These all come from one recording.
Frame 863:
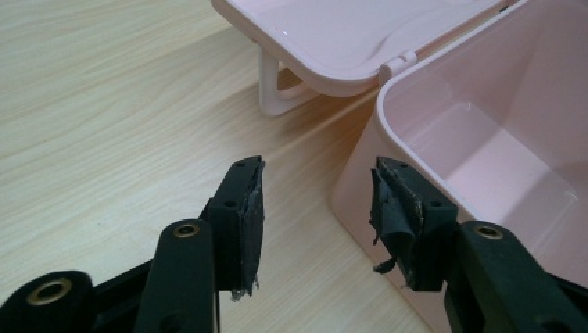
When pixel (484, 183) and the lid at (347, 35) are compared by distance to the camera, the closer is the lid at (347, 35).
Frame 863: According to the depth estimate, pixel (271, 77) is 22 centimeters from the camera.
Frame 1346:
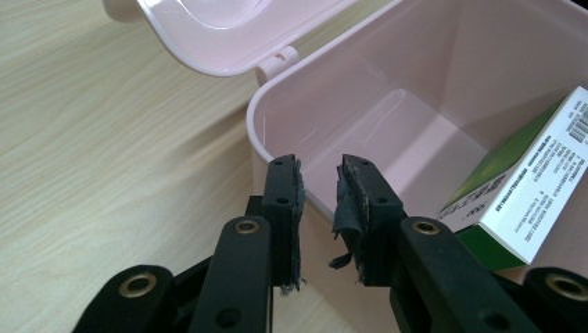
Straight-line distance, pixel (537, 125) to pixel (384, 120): 12 centimeters.
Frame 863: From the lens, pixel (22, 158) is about 24 centimeters away.
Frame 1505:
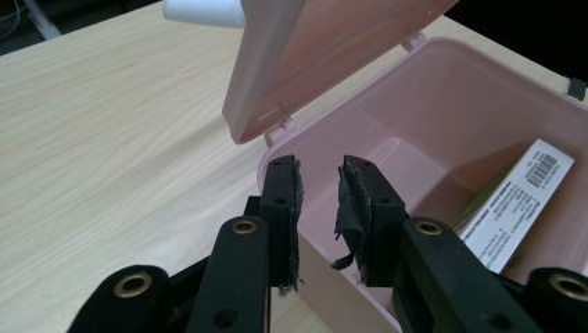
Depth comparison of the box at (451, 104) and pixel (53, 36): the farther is pixel (53, 36).
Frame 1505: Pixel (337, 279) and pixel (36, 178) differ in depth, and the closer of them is pixel (337, 279).
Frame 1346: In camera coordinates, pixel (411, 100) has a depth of 30 centimeters.
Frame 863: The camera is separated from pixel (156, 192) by 24 centimeters.
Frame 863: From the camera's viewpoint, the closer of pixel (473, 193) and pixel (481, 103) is pixel (473, 193).
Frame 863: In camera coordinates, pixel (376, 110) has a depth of 14 centimeters.
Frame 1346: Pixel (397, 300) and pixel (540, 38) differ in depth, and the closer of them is pixel (397, 300).
